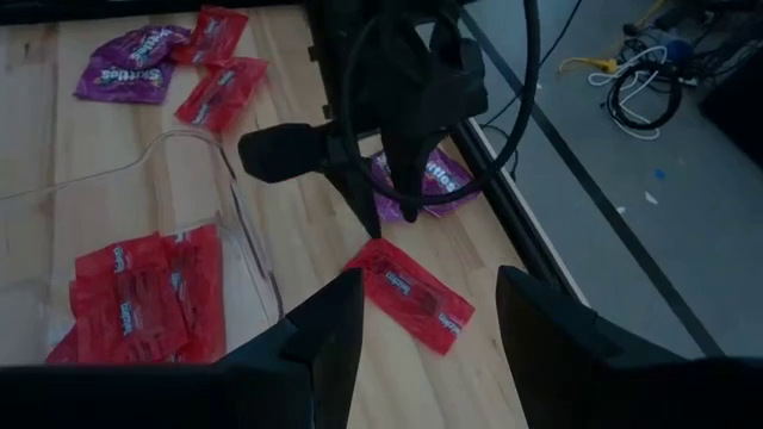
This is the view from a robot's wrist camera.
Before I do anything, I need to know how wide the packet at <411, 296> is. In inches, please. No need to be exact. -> 2 in.
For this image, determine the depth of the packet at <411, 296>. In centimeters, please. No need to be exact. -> 33 cm.
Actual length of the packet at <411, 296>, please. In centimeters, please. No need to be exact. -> 11 cm.
